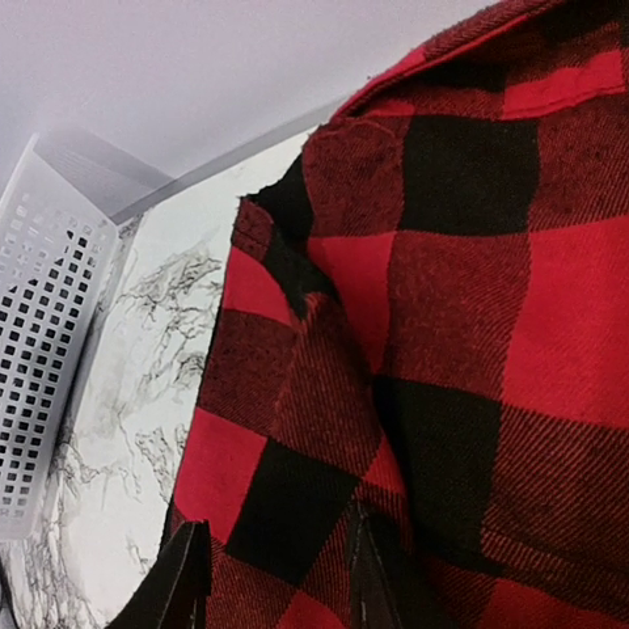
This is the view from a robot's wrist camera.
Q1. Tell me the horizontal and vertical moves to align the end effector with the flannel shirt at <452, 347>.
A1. 1.5 inches right and 1.6 inches up

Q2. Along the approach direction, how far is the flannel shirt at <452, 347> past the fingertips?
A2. 0.6 inches

